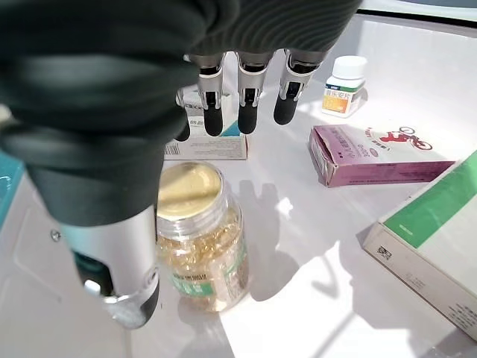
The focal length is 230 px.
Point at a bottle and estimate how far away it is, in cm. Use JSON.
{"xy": [343, 87], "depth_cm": 30.6}
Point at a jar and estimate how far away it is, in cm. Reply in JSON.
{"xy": [201, 242], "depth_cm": 11.5}
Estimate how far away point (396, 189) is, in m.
0.222
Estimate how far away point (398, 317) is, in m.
0.143
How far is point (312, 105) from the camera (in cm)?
35.1
